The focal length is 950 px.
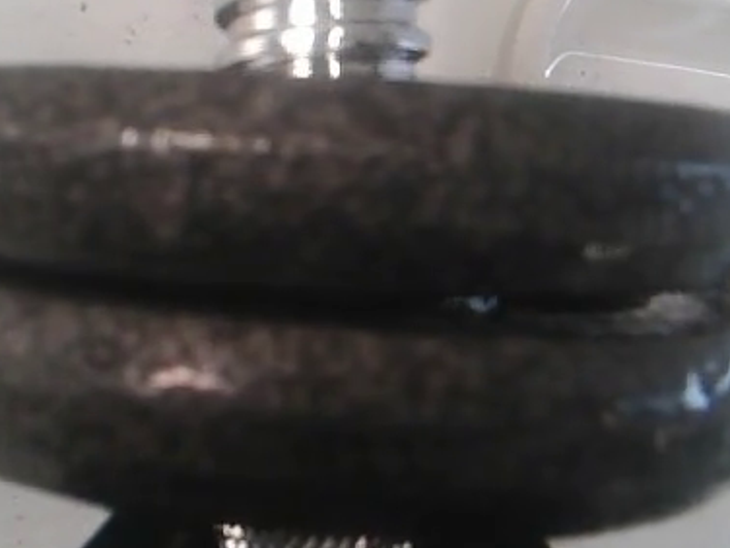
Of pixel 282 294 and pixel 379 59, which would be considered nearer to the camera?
pixel 282 294

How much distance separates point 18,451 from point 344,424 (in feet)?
0.07

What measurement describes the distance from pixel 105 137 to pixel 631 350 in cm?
3.7

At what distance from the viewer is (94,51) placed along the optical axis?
0.15 metres

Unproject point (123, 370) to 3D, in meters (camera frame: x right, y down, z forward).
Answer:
(-0.015, 0.006, 0.058)

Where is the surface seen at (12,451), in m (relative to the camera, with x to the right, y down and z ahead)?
(-0.023, 0.011, 0.061)

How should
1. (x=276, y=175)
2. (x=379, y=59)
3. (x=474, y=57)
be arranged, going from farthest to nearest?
(x=474, y=57)
(x=379, y=59)
(x=276, y=175)

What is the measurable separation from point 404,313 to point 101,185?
2.0 cm

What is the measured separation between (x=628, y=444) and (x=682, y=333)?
0.01m

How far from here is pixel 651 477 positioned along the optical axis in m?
0.06

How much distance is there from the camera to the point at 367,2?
8.1cm

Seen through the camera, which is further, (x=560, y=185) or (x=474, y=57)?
(x=474, y=57)

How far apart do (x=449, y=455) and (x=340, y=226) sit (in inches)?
0.63

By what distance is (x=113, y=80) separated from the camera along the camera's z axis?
57mm

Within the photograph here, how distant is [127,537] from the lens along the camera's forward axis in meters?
0.09

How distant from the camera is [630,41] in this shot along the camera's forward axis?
247 millimetres

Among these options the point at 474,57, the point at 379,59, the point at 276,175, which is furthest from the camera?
the point at 474,57

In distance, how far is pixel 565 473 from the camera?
0.06 m

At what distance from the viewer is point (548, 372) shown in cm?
6.2

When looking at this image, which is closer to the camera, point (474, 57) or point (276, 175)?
point (276, 175)

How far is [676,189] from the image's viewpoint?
62mm

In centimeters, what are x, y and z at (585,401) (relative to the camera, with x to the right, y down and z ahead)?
(1.4, 0.8, 6.2)
